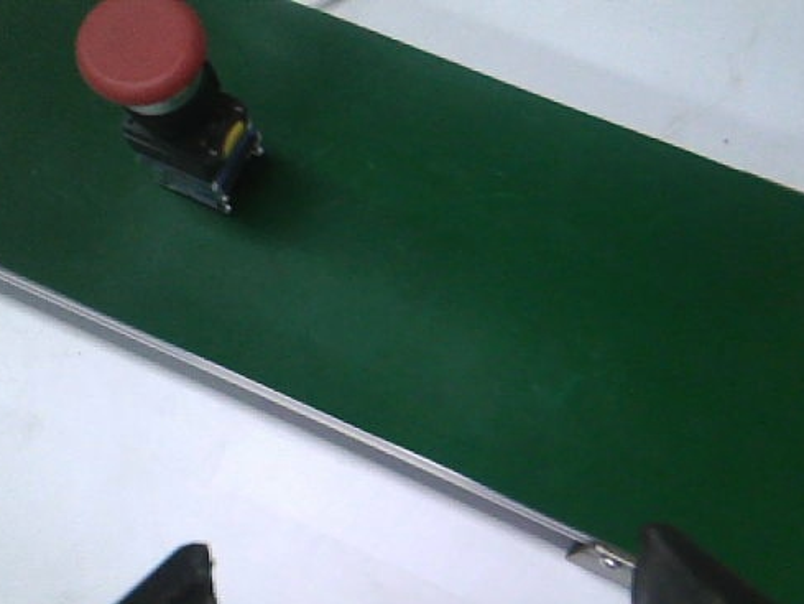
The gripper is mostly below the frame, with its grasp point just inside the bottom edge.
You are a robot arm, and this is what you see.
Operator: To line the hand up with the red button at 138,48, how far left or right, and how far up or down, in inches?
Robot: Left by 3.4 in; up by 3.0 in
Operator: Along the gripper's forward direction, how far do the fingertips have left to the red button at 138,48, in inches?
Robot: Approximately 6.4 in
